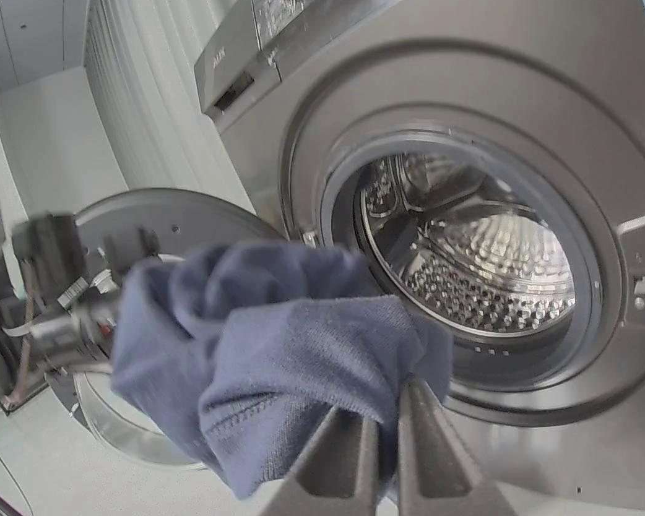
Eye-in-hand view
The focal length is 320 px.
Operator: What distance separates the surface at [518, 66] from the camera?
A. 0.391 metres B. 0.245 metres C. 0.153 metres
Robot: C
Operator: Looking at this photo, what's the depth of the surface at [459, 338]?
A. 0.428 metres B. 1.531 metres C. 0.809 metres
Robot: A
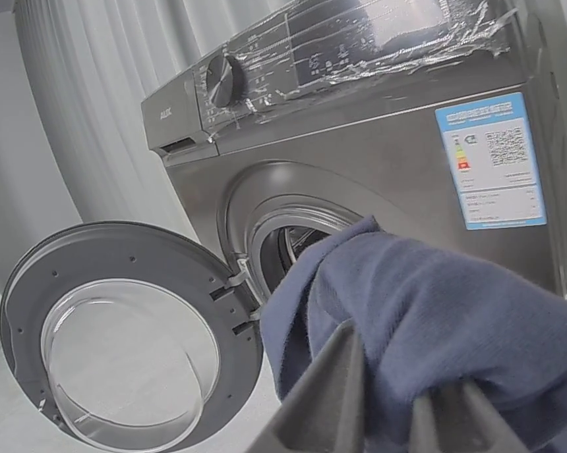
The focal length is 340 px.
Operator: What distance separates the surface at [351, 157] from the camera?
A. 1.298 metres B. 0.312 metres C. 0.637 metres
Robot: B
Operator: Looking at this photo, what's the depth of the surface at [548, 19]?
A. 0.464 metres B. 0.946 metres
Robot: A
